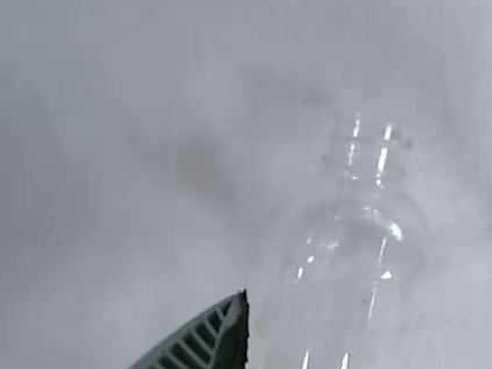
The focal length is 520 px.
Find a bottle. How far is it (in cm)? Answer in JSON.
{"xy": [332, 323], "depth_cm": 15.6}
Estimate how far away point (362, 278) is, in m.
0.153
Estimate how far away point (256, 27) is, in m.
0.135
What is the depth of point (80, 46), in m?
0.134
